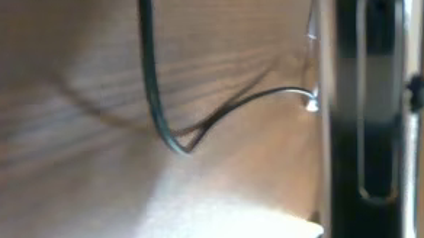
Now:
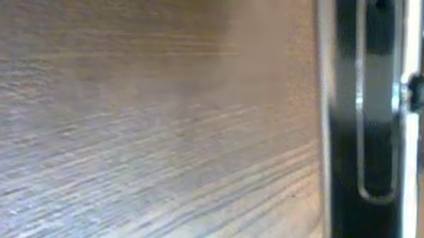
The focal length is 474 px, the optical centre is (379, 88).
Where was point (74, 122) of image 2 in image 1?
out of view
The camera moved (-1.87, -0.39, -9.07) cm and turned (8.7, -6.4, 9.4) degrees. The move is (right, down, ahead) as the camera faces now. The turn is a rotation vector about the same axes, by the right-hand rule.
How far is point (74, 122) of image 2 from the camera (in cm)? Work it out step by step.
In image 1: out of view, so can't triangulate
Depth by eye ≈ 15.4 cm
